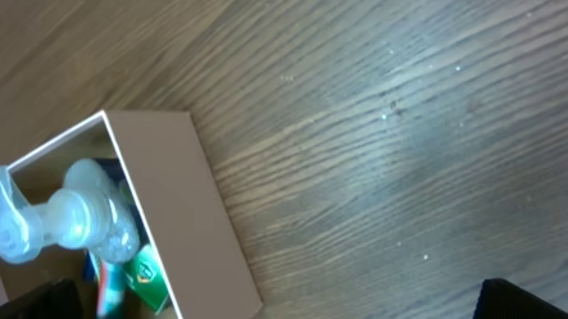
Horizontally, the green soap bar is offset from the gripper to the left.
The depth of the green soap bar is 15 inches.
